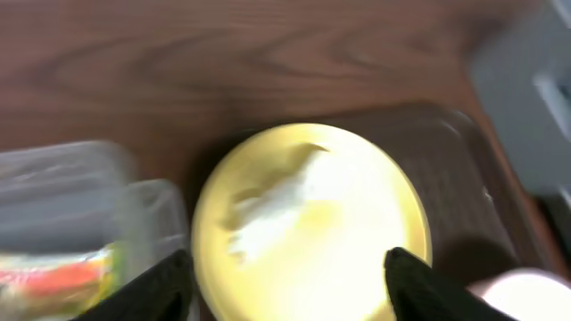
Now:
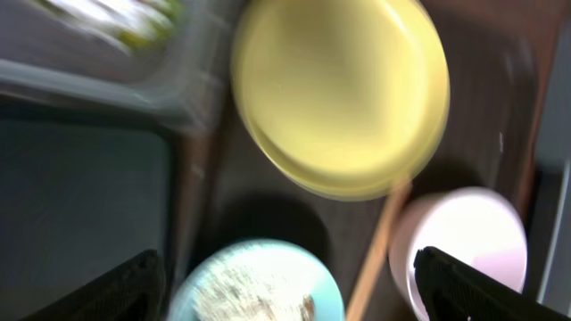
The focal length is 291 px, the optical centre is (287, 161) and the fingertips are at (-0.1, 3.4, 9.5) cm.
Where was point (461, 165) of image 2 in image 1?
[466, 238]
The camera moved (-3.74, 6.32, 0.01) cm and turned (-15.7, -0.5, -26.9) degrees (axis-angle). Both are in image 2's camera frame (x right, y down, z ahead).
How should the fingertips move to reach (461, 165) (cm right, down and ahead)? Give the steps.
In image 1: (466, 238)
Lens distortion: small
Without the rotation = (466, 238) rotated by (15.7, 0.5, 26.9) degrees = (424, 227)
Parallax in y = 227 − 165 = 62 px
Pixels from centre = 227 − 161 = 66 px
Depth = (focal length × move down − pixels from centre × move ahead) / parallax = (291 × 6.32 − 66 × 0.01) / 62 = (1839.12 − 0.66) / 62 = 1838.46 / 62 = 29.7 cm
Right of the camera = (x − centre x) × depth / focal length = (461 − 287) × 29.7 / 291 = 17.8 cm
Down from the camera = (y − centre y) × depth / focal length = (165 − 161) × 29.7 / 291 = 0.4 cm
From the fingertips = (right, down, depth) − fingertips = (17.8, 0.4, 29.7) − (-0.1, 3.4, 9.5) = (17.9, -3.0, 20.2) cm
Between the fingers? no
